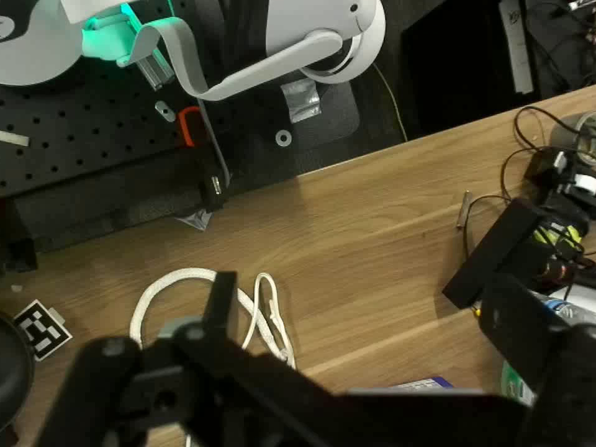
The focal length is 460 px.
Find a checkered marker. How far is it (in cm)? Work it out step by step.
Position in the image: (40, 321)
Edge pixels: (27, 306), (56, 349)
Apparent span = √((56 - 27)² + (349 - 306)²) = 52 px
Real span ≈ 6.8 cm
Depth = focal length · real span / apparent span = 460 · 6.8 / 52 = 60.2 cm
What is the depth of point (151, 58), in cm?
45.7
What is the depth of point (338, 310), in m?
0.697
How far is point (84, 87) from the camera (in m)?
0.465
